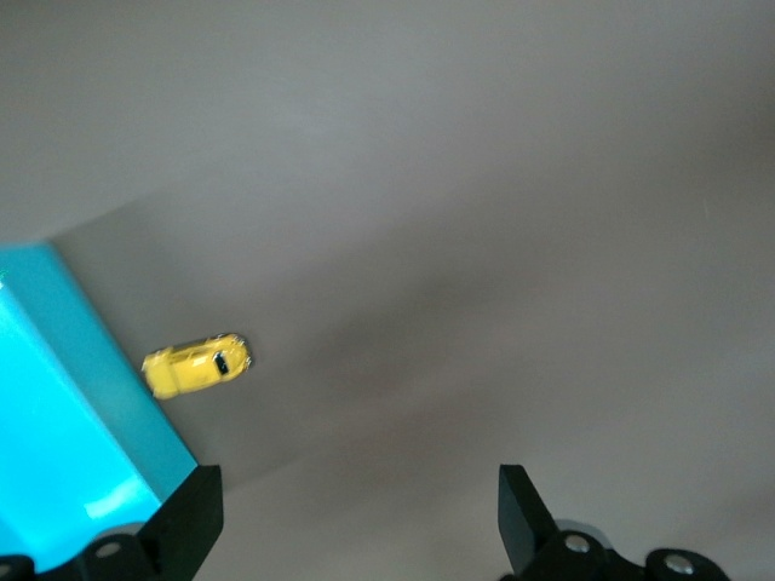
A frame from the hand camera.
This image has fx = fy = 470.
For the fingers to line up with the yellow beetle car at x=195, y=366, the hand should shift 19 cm left.
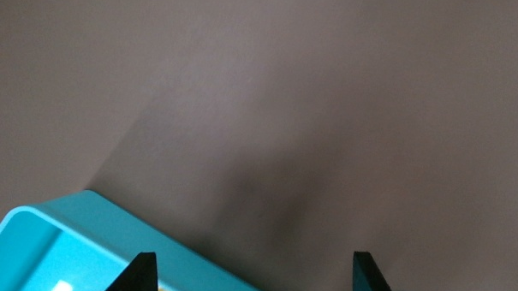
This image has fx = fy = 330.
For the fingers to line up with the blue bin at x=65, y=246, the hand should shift 20 cm left.
